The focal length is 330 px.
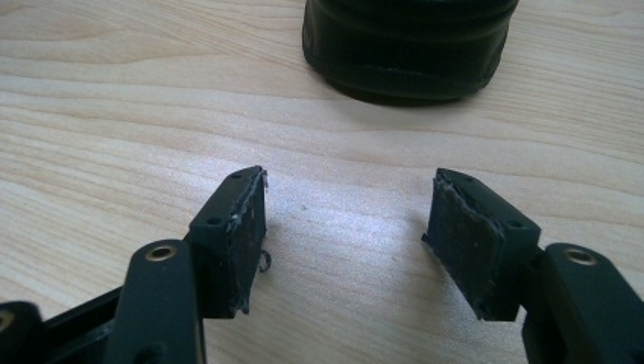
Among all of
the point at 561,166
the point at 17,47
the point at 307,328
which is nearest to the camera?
the point at 307,328

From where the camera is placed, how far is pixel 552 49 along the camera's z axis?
0.156 m

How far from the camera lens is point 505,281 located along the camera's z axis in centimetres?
6.9

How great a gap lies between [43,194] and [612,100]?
8.96 inches

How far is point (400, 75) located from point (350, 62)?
2.0 cm

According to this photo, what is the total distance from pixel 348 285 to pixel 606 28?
0.184 metres

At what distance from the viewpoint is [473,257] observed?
7.5cm

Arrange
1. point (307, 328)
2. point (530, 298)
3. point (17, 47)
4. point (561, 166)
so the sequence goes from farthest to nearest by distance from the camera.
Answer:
point (17, 47)
point (561, 166)
point (307, 328)
point (530, 298)

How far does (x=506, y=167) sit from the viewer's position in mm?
123

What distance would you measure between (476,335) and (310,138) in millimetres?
85

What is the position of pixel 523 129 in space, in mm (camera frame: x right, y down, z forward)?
(82, -21, 132)

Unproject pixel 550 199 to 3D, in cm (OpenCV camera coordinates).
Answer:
(8.2, 0.6, 11.7)

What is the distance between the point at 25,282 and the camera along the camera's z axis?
100 millimetres

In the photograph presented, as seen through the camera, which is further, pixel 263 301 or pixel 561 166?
pixel 561 166

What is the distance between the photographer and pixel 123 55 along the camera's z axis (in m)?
0.149

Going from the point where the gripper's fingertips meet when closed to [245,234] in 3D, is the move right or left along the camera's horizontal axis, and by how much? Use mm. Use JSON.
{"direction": "left", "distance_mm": 26}

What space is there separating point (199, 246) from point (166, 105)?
0.090 metres

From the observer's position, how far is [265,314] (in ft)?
0.318

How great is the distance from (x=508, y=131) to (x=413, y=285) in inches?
2.99

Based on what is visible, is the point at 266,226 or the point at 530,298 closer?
the point at 530,298

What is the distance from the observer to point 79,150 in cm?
12.3

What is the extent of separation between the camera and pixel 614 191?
11.9cm

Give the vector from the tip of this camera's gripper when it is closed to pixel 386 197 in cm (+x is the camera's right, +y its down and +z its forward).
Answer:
(1.4, -0.3, 0.4)

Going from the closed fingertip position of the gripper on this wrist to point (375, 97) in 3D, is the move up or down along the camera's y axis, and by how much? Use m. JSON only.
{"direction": "up", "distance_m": 0.044}

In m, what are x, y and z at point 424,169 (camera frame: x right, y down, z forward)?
(0.038, -0.005, 0.122)

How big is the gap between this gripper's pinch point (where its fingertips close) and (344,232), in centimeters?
0.9
